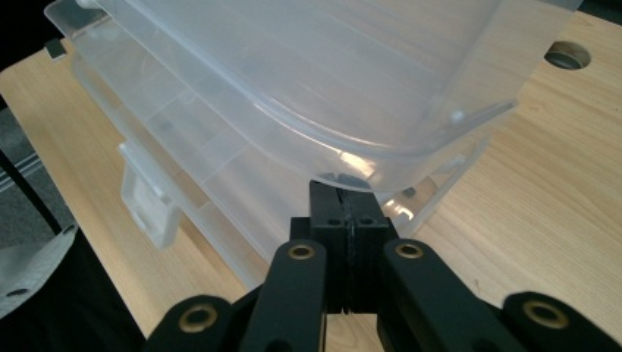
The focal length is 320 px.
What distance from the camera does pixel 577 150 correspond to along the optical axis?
304 millimetres

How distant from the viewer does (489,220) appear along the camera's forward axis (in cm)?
27.8

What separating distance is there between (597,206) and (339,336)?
0.817 feet

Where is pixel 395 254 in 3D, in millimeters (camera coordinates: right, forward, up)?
(19, 69, -17)

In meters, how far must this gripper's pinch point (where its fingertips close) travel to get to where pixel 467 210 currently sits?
0.218

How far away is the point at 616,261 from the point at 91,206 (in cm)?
47.5

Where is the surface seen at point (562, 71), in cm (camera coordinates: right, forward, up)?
(28.3, 35.4, 11.8)

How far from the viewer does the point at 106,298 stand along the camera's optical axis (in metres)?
0.342

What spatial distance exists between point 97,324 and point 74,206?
0.125 metres

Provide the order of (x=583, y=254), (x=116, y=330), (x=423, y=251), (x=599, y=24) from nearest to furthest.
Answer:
1. (x=423, y=251)
2. (x=583, y=254)
3. (x=116, y=330)
4. (x=599, y=24)

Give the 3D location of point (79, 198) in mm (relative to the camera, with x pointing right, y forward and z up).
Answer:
(-242, 333, -24)

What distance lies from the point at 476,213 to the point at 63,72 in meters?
0.546

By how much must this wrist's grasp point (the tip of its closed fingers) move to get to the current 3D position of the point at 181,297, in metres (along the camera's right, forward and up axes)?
(-0.119, 0.158, -0.097)

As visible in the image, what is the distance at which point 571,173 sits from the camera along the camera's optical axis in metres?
0.293

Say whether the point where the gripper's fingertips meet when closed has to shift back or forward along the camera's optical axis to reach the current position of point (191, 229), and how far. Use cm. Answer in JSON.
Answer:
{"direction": "forward", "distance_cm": 18.9}

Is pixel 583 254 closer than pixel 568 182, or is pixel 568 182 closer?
pixel 583 254

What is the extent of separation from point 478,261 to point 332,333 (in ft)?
0.437

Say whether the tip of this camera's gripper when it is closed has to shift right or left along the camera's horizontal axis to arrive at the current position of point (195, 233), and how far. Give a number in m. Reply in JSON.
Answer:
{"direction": "left", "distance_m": 0.116}

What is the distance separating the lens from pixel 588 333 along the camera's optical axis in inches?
1.96

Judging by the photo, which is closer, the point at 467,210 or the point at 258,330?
the point at 258,330

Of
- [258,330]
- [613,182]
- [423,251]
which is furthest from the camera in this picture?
[613,182]

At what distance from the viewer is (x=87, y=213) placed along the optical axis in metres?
0.323

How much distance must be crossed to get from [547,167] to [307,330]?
0.336 meters

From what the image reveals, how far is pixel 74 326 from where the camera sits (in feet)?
1.039

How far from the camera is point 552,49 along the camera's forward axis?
37.6cm

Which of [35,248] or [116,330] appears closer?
[116,330]

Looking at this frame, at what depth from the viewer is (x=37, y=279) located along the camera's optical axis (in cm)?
33.2
